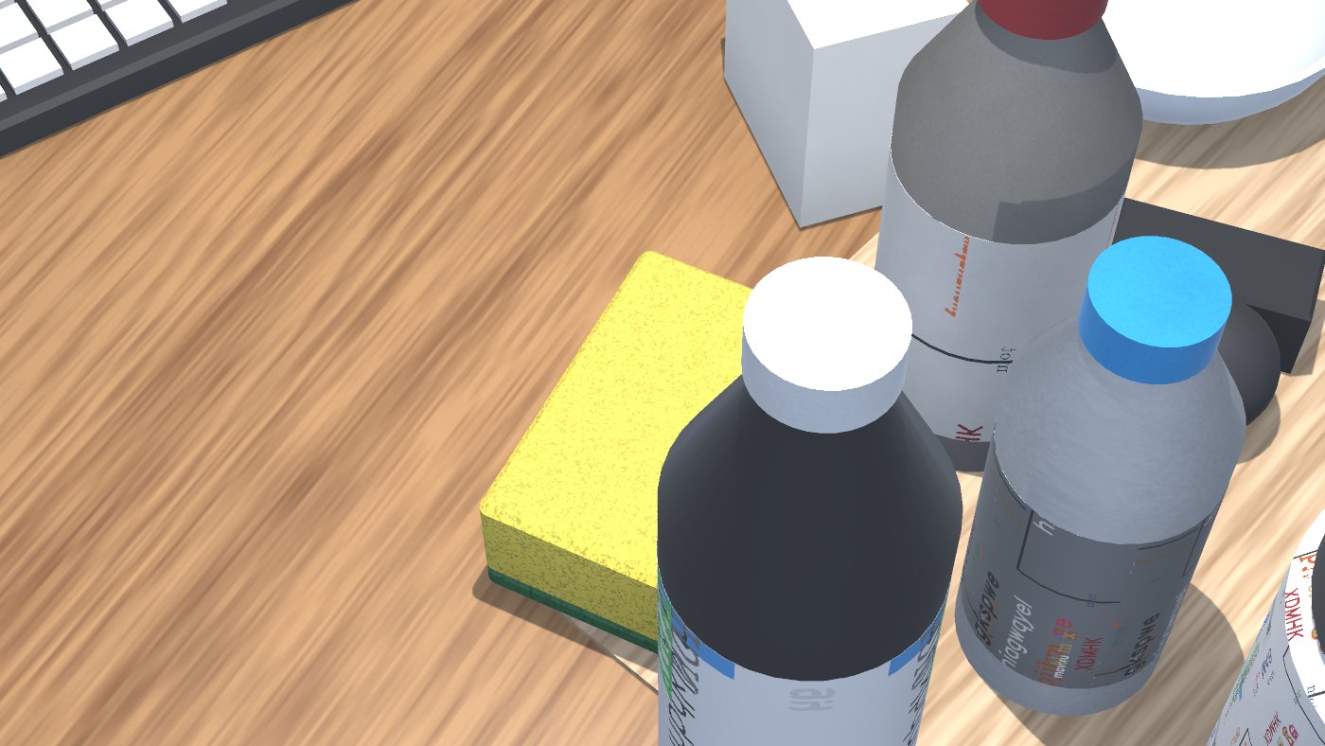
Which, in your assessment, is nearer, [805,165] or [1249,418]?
[1249,418]

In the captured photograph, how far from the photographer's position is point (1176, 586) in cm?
49.5

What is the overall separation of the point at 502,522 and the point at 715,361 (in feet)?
0.242

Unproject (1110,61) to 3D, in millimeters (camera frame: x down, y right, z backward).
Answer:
(-72, 104, -484)

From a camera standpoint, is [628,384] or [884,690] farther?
[628,384]

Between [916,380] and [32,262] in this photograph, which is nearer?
[916,380]

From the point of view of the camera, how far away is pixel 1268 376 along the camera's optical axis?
0.562m

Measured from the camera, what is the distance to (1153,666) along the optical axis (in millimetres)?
536

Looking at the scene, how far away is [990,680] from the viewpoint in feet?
1.766

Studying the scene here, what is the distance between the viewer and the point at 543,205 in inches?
25.23

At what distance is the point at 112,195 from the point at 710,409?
303 mm

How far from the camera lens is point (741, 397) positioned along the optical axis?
1.277ft

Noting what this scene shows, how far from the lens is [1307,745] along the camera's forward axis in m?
0.405

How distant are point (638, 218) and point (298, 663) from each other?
17.7cm

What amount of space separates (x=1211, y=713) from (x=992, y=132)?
0.166m

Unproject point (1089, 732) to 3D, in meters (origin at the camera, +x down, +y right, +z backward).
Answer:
(0.092, 0.109, -0.533)

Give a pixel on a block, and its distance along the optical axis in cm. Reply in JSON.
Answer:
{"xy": [826, 91], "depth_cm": 58.7}

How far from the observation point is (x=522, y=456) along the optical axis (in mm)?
539
